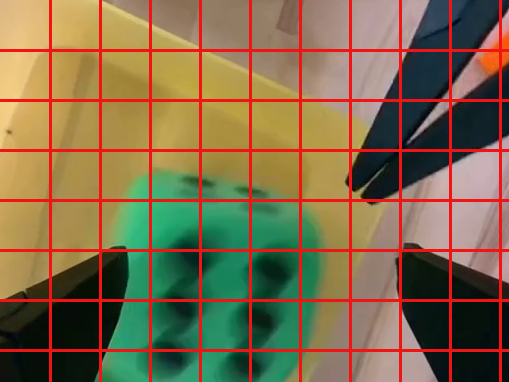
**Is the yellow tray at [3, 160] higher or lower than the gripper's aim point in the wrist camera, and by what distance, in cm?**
Up: 0.9 cm.

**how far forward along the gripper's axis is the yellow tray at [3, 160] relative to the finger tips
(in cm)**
About 8.6 cm.

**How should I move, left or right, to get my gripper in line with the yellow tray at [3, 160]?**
Left.

